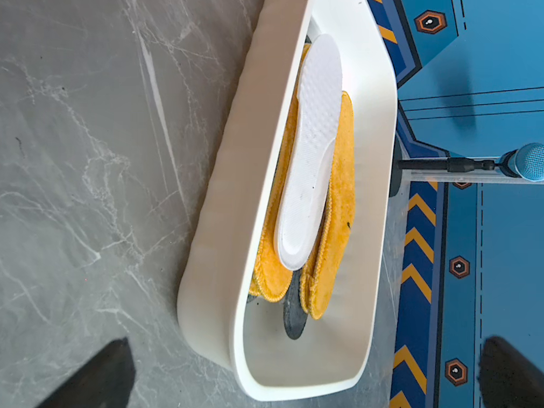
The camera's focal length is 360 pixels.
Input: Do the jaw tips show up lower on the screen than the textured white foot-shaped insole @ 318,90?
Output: Yes.
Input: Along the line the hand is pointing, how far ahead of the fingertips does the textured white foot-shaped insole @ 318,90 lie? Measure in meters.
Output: About 0.271 metres.
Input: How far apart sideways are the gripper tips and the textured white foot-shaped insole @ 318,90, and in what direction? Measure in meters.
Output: Estimate: 0.009 metres to the right.
